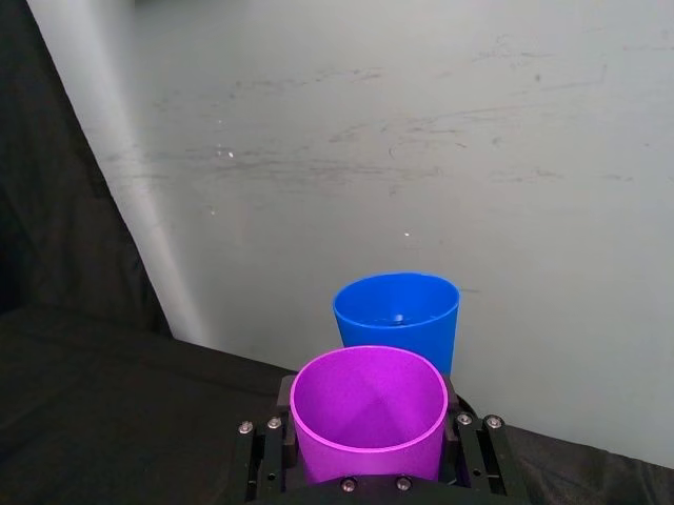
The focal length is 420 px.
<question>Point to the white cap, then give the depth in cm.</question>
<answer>I don't see a white cap.</answer>
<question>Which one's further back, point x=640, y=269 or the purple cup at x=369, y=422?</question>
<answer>Point x=640, y=269</answer>
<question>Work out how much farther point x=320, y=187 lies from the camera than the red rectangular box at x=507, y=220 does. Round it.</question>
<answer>I'd need a view that shows the red rectangular box, and this one doesn't.</answer>
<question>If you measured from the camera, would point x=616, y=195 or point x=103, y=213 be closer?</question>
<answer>Point x=616, y=195</answer>
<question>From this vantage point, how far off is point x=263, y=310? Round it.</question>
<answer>87 cm</answer>
